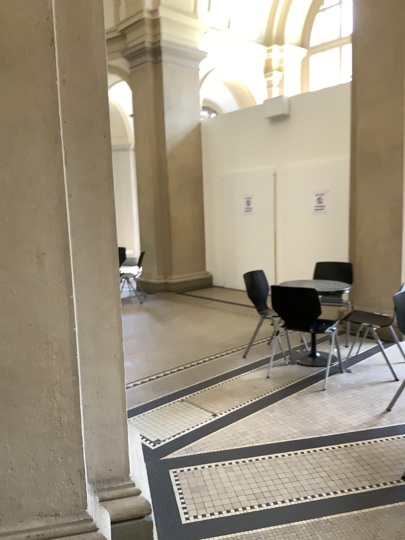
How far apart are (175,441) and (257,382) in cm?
114

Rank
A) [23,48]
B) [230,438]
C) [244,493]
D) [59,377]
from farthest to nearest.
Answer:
[230,438] → [244,493] → [59,377] → [23,48]

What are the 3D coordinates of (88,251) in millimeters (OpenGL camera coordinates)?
(-468, 71, -1843)

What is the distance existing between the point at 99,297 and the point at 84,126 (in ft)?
2.25

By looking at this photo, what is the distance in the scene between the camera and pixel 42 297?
1.65 metres

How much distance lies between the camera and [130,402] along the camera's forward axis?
3422 millimetres

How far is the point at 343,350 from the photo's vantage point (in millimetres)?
4406

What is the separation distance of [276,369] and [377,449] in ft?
4.64

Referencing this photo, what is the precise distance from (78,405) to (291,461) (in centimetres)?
139

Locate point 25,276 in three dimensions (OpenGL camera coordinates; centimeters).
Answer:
(-64, -3, -163)

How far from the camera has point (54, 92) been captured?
157 centimetres

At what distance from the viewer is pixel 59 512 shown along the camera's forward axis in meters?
1.75

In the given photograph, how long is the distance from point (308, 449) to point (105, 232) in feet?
5.85

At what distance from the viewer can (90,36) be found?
5.72 ft

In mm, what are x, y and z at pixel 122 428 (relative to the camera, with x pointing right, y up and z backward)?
(-349, -688, -1947)

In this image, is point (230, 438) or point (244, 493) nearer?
point (244, 493)

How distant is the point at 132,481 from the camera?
2252mm

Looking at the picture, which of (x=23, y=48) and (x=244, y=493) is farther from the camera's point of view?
(x=244, y=493)

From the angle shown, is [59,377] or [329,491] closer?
[59,377]

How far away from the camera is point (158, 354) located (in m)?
4.52

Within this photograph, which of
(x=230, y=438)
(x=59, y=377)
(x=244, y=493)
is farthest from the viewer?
(x=230, y=438)

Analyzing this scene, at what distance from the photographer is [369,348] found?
4383 millimetres

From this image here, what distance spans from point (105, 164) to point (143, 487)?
1.63 m
